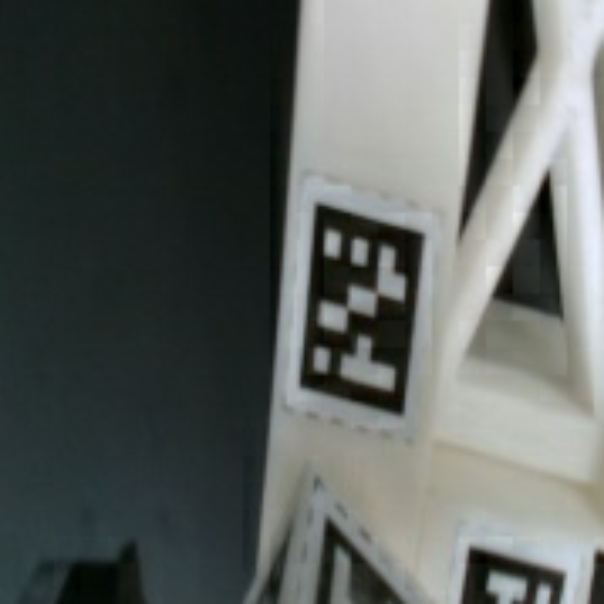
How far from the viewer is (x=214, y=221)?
199 millimetres

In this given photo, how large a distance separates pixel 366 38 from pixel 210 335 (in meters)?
0.125

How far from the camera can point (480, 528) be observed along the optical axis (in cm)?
10.8

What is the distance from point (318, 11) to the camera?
9.3 centimetres

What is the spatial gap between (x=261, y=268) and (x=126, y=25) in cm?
6.6

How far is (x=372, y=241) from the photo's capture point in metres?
0.099

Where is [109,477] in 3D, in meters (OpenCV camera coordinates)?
(-0.076, 0.039, 0.216)

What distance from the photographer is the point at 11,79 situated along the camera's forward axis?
19.3 centimetres

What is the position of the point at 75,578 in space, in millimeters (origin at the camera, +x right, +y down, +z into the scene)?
(-33, 23, 80)

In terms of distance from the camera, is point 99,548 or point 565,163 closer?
point 565,163

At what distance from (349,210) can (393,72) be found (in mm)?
16

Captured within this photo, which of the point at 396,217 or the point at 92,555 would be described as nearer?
the point at 396,217

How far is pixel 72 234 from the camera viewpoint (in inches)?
7.92

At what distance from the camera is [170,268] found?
0.663 ft

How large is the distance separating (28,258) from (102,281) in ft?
0.088

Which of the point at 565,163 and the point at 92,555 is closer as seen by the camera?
the point at 565,163

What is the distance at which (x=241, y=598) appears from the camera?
22.3 cm

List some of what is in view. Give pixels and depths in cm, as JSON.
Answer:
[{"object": "chair", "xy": [453, 146], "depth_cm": 9.7}]
